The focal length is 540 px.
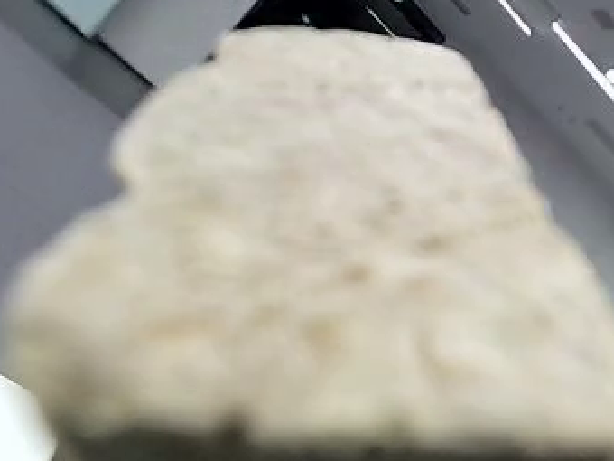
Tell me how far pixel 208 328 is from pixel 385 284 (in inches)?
0.65

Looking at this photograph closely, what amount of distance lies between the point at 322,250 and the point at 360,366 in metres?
0.014

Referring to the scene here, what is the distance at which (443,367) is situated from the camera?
46mm

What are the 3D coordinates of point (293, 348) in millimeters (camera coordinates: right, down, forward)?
(-1, 10, 48)

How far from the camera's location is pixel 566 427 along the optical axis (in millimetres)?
42

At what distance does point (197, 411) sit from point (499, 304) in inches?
1.10

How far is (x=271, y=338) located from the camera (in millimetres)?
49

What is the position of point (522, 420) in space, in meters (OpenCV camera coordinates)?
(0.017, 0.015, 0.043)

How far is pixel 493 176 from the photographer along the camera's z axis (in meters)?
0.065

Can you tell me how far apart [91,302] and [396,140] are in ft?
0.132

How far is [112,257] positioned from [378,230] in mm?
26

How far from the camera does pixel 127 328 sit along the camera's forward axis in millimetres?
49

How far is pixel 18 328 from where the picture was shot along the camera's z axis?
0.164 feet

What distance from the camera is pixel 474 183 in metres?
0.064

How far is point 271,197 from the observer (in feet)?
0.203

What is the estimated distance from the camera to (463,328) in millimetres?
49

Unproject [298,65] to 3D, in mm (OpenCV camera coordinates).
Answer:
(-1, -25, 85)
